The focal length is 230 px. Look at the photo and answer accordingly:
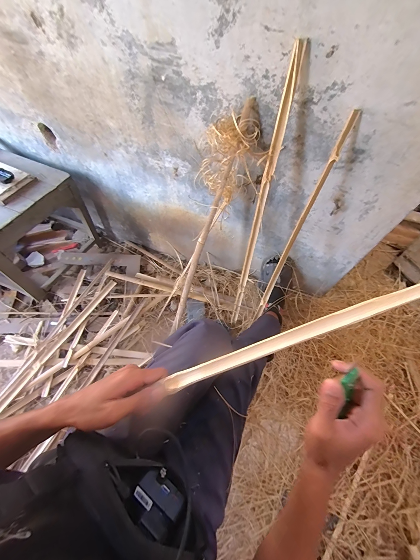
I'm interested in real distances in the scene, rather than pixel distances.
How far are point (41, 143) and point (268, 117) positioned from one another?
0.890 meters

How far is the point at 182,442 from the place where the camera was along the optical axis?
475 mm

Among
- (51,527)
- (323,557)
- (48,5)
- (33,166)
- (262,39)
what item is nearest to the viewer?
(51,527)

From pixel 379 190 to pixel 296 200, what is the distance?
212 millimetres

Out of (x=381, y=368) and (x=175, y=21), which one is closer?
(x=175, y=21)

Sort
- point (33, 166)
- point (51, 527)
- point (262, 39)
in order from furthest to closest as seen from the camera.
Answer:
point (33, 166) > point (262, 39) > point (51, 527)

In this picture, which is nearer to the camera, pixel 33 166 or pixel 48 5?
pixel 48 5

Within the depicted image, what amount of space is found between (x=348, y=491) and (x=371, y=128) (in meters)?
1.024

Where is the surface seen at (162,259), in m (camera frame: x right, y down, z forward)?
(-0.256, -0.110, 1.231)

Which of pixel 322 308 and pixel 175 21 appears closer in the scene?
pixel 175 21

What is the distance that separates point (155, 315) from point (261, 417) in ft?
1.990

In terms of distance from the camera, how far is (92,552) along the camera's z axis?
0.910ft

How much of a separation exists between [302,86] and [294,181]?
0.746ft

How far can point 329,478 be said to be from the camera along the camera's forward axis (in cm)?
27.6

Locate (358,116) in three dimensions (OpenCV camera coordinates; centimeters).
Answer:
(32.6, -35.9, 49.6)

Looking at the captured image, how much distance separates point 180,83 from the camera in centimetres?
57.1

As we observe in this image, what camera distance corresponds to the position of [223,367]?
0.295 meters

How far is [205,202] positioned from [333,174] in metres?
0.420

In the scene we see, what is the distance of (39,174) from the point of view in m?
0.880

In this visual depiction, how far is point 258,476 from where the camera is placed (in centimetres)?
75.5

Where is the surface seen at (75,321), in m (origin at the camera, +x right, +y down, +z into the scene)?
(-0.575, 0.175, 0.964)

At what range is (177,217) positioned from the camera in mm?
975

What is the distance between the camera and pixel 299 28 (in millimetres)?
422
